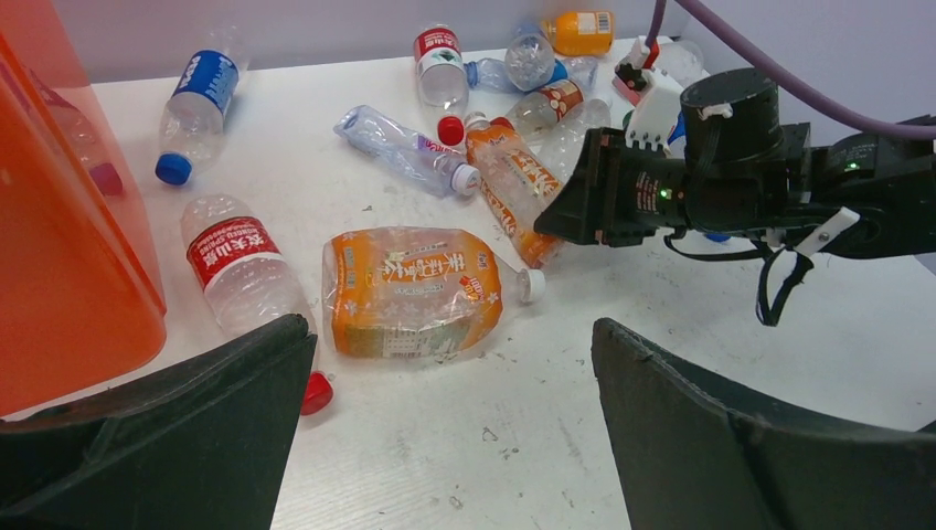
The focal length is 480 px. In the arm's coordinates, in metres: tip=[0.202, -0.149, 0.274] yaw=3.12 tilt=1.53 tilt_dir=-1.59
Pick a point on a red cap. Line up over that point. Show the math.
Red cap: at (320, 392)
Going straight down, the gripper lands at: (400, 503)
Offset right in the image ≈ -0.069 m
Offset up in the image ≈ 0.067 m
Image right, in the arm's axes = (cos(yaw), sin(yaw)) = (cos(3.12), sin(3.12)) = (-1.000, 0.022)
Image up, in the arm's axes = (-sin(yaw), cos(yaw)) = (-0.022, -1.000)
Move = offset right × image right + offset up × image up = -0.069 × (-1.000, 0.022) + 0.067 × (-0.022, -1.000) = (0.068, -0.069) m
Goal = tip + move = (0.202, -0.149) + (0.068, -0.069) = (0.270, -0.218) m
Length of the move = √(0.068² + (-0.069)²) = 0.097 m
Lined up already (within 0.02 m)? 0.097 ≥ 0.02, so no
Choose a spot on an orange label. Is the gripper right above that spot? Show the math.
Orange label: at (414, 303)
Going straight down, the gripper lands at: (400, 503)
Offset right in the image ≈ -0.006 m (measured in the arm's xy plane; from this camera angle, the point appears right of the landing spot)
Offset up in the image ≈ 0.139 m
Image right, in the arm's axes = (cos(yaw), sin(yaw)) = (cos(3.12), sin(3.12)) = (-1.000, 0.022)
Image up, in the arm's axes = (-sin(yaw), cos(yaw)) = (-0.022, -1.000)
Move = offset right × image right + offset up × image up = -0.006 × (-1.000, 0.022) + 0.139 × (-0.022, -1.000) = (0.003, -0.139) m
Goal = tip + move = (0.202, -0.149) + (0.003, -0.139) = (0.205, -0.288) m
Length of the move = √(0.003² + (-0.139)²) = 0.139 m
Lined up (within 0.02 m)? 0.139 ≥ 0.02, so no
